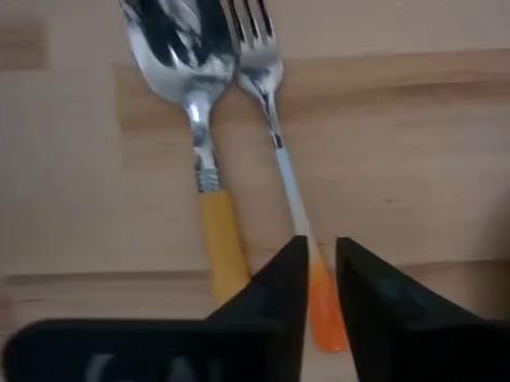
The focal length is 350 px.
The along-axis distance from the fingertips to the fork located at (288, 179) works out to 4.3 cm.
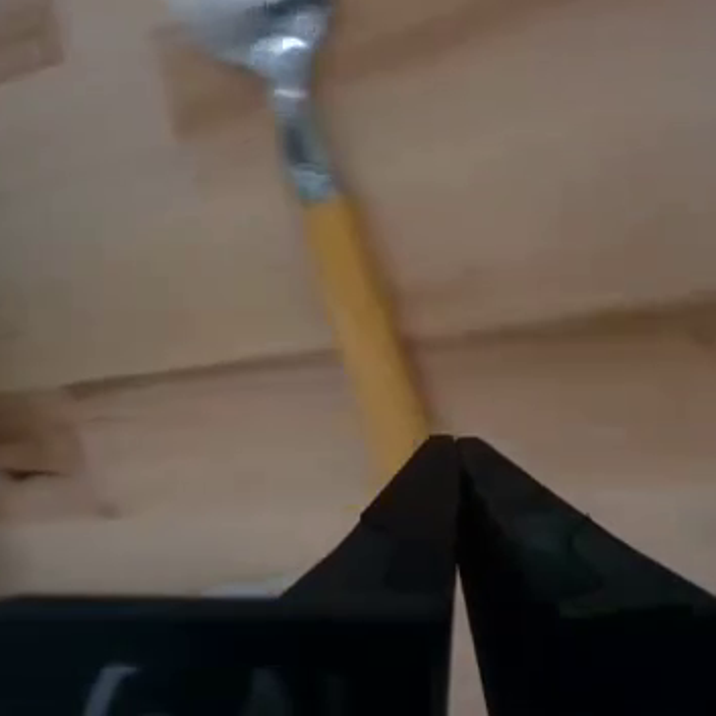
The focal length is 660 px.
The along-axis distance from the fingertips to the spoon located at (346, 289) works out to 6.5 cm.
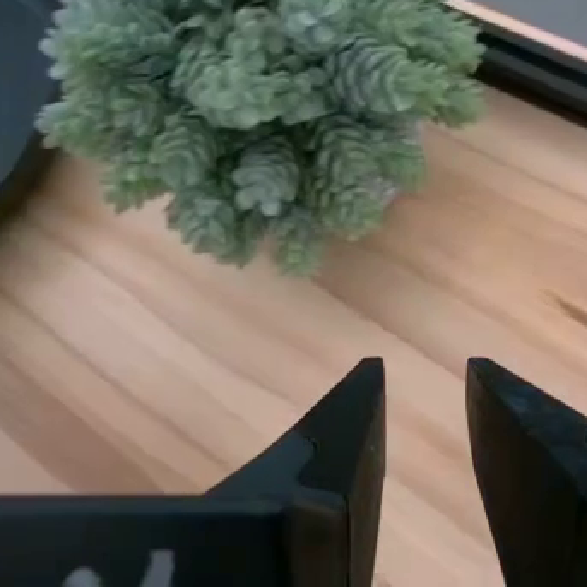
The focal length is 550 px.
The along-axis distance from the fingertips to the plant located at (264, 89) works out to 6.5 cm.
